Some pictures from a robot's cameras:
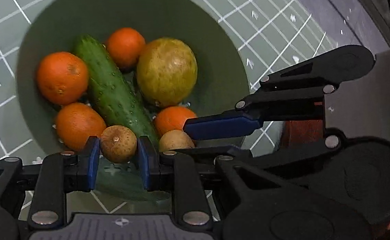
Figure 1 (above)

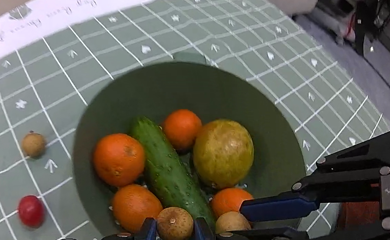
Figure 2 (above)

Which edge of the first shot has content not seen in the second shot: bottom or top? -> bottom
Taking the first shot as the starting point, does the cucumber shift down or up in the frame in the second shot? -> down
